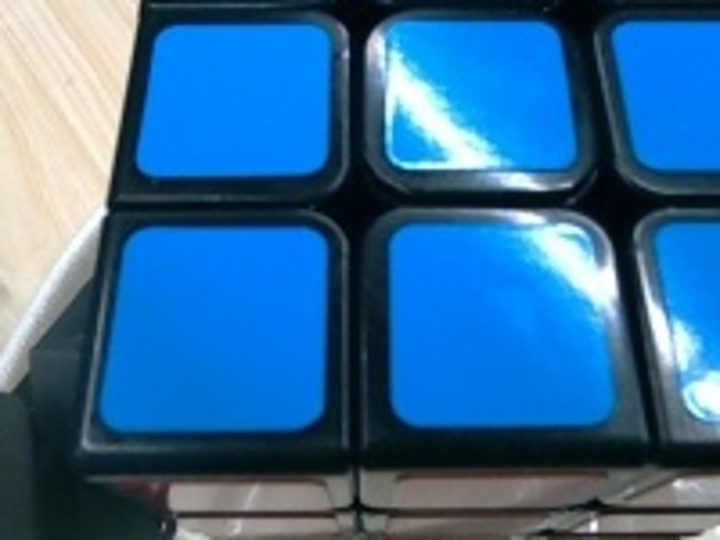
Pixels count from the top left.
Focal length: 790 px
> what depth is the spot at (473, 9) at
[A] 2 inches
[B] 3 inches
B
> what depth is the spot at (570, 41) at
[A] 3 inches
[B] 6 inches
A
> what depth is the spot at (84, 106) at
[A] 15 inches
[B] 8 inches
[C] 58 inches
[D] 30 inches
A
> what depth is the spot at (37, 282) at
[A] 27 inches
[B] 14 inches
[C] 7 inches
B
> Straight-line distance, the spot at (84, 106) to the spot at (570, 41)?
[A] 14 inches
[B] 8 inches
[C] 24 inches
A
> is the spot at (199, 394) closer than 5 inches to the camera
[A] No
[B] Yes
B
